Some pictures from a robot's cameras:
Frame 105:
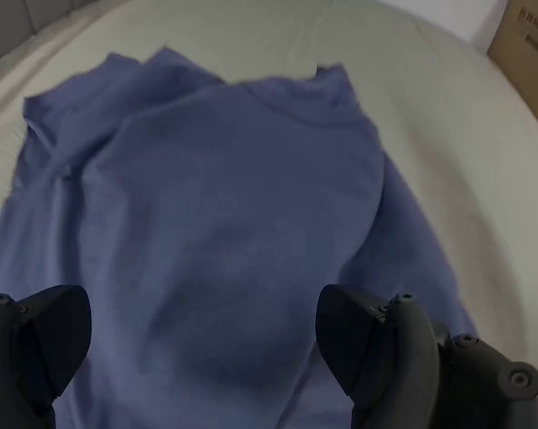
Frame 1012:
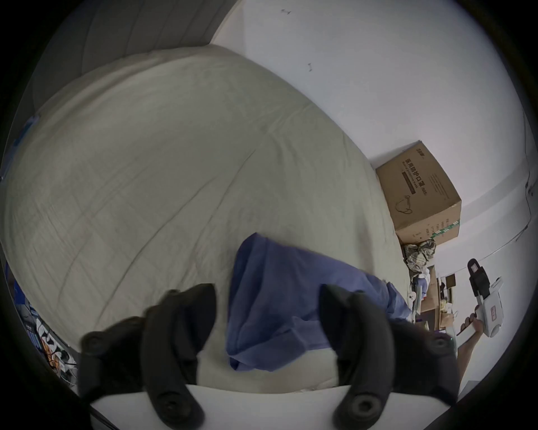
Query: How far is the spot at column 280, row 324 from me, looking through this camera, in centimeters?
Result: 16.8 cm
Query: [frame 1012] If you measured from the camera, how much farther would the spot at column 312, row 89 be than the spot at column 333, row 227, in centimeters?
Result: 41.4 cm
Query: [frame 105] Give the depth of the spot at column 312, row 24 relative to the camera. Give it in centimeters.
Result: 39.8 cm
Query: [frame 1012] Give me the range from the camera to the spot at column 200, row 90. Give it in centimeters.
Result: 26.4 cm
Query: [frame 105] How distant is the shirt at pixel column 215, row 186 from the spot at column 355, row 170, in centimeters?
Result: 11.9 cm
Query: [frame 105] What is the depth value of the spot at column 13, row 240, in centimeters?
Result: 12.8 cm
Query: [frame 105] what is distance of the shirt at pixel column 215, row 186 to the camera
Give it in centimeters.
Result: 18.1 cm
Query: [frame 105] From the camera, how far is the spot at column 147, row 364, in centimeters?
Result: 12.3 cm
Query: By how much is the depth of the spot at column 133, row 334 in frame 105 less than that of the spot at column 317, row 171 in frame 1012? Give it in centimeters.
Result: 25.9 cm
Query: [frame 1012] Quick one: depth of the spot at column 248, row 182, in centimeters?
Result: 23.9 cm
